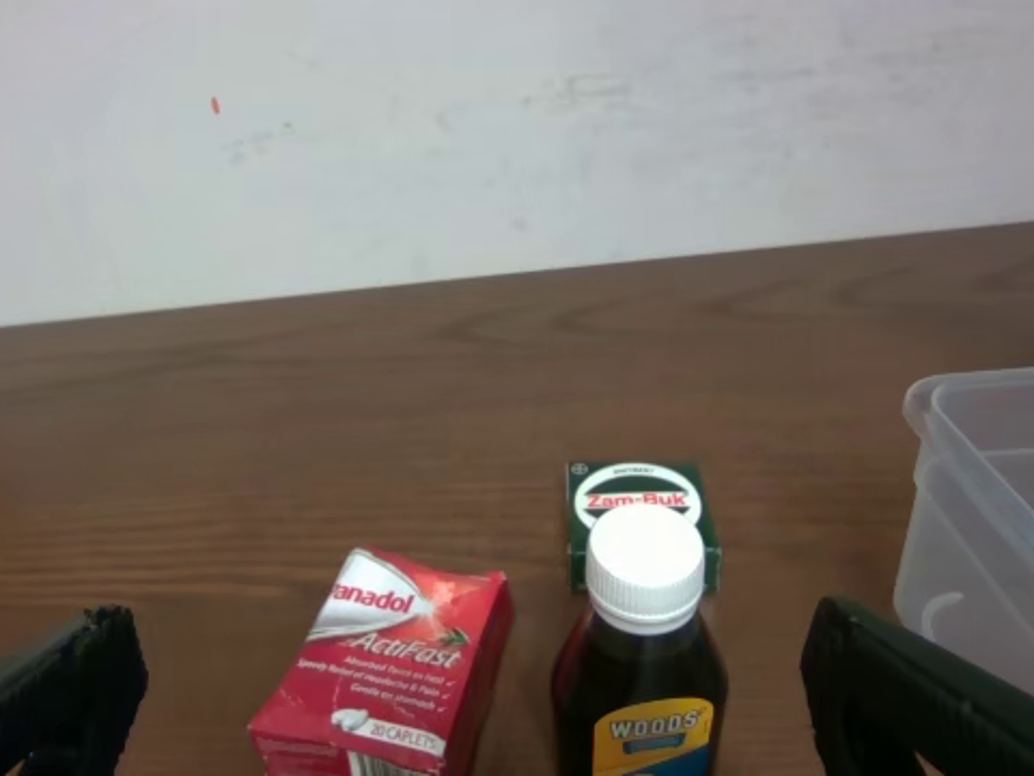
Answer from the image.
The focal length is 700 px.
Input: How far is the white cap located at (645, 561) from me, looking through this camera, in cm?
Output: ~17.8 centimeters
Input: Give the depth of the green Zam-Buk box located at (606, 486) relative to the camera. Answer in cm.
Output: ~32.8 centimeters
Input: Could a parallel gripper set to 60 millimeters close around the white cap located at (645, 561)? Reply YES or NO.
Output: YES
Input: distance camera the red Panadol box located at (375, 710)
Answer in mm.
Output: ~235 millimeters
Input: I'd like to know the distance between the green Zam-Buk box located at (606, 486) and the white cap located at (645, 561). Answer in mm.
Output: ~152 millimeters
